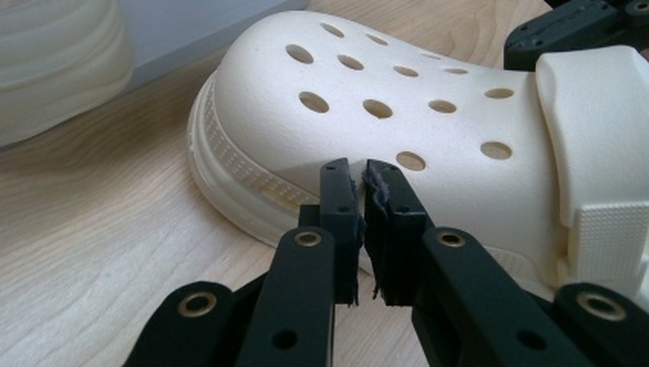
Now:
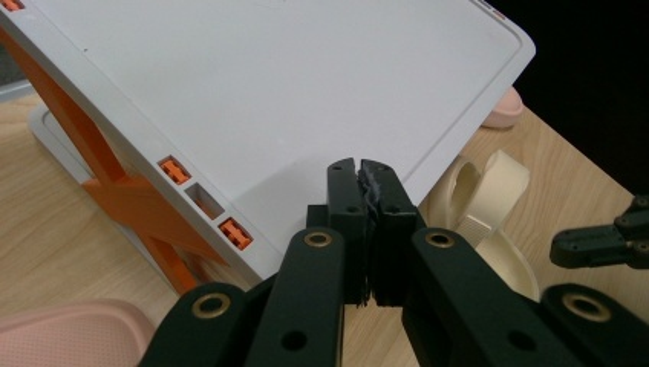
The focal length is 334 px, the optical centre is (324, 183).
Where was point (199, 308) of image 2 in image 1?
on the gripper
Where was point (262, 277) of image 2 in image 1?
on the gripper
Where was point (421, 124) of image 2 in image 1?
out of view
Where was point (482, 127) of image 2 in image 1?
out of view
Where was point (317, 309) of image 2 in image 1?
on the gripper
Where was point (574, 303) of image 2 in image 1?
on the gripper
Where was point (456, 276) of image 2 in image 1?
on the gripper
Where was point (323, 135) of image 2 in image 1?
out of view
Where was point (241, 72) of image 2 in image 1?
out of view
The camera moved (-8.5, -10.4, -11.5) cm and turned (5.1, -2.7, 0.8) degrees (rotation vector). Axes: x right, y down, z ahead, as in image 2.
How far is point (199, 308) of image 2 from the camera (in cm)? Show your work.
Same point in image 1: it moves with the camera, so can't triangulate
Depth ≈ 5.8 cm
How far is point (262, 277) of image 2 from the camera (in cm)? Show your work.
Same point in image 1: it moves with the camera, so can't triangulate
Depth ≈ 9.0 cm
